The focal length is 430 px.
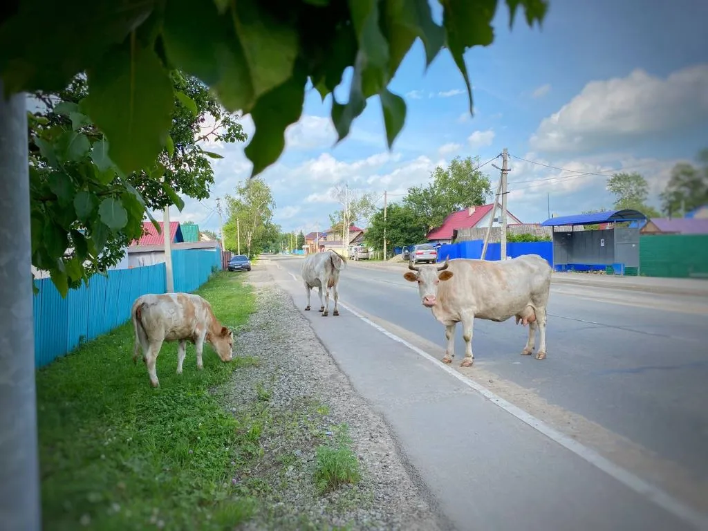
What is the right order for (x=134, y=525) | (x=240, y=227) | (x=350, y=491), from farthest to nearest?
(x=240, y=227) → (x=350, y=491) → (x=134, y=525)

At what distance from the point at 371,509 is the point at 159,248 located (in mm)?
28203

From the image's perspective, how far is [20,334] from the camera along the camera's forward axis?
2.23 feet

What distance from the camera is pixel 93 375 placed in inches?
203

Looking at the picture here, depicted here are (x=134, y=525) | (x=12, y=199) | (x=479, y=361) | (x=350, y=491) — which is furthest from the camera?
(x=479, y=361)

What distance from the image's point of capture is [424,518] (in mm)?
2768

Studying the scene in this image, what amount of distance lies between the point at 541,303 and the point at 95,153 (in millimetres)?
6398

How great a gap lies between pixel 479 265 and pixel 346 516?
14.5 ft

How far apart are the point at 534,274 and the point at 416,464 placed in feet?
13.0

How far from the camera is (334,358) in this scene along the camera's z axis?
23.3 ft

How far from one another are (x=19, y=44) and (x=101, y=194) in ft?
4.87

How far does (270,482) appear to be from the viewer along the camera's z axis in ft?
10.4

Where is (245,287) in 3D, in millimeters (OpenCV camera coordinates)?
(-5217, 1076, 20453)

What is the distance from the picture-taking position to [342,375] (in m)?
6.10

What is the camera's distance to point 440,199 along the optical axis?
48.9 meters

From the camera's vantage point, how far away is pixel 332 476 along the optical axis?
3.17 metres

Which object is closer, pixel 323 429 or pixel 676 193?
pixel 676 193

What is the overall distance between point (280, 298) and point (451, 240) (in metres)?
31.6

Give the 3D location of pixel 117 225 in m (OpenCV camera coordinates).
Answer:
(-0.80, -0.13, 1.43)

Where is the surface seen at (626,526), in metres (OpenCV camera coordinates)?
(0.92, 0.88, 1.44)

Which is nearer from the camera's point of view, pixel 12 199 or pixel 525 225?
pixel 12 199

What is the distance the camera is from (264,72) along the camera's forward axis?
50cm

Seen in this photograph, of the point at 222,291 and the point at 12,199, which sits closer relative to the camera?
the point at 12,199
